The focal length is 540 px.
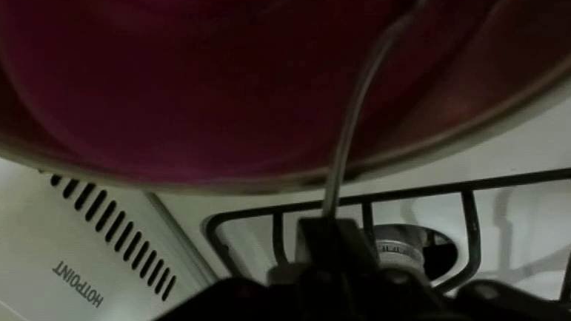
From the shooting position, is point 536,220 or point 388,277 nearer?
point 388,277

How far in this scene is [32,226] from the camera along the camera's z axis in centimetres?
25.7

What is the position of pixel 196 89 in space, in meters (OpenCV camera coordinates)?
(-0.027, -0.022, 0.167)

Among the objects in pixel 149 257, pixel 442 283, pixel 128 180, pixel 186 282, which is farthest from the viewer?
pixel 442 283

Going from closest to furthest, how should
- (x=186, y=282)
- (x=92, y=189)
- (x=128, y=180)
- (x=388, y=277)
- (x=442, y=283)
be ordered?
(x=388, y=277) → (x=128, y=180) → (x=92, y=189) → (x=186, y=282) → (x=442, y=283)

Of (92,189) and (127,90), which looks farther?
(92,189)

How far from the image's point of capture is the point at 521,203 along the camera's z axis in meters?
0.349

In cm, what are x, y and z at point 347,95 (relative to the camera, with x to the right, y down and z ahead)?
(1.8, -1.9, 16.6)

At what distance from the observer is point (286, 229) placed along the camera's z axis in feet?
1.228

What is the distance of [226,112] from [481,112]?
2.76 inches

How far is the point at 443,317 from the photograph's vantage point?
10.6cm

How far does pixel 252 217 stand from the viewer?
1.177 feet

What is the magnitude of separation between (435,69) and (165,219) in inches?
9.36

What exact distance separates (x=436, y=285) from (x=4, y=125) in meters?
0.353

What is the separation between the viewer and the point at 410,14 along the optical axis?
0.155 meters

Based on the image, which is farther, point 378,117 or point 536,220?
point 536,220

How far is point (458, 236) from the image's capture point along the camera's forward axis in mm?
382

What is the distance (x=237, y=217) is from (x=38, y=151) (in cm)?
21.7

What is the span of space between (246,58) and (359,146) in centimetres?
4.4

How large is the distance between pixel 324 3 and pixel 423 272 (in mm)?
293

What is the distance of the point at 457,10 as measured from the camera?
0.153 metres

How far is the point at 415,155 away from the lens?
0.528ft

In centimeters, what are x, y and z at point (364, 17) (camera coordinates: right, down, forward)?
(2.2, -4.1, 16.5)
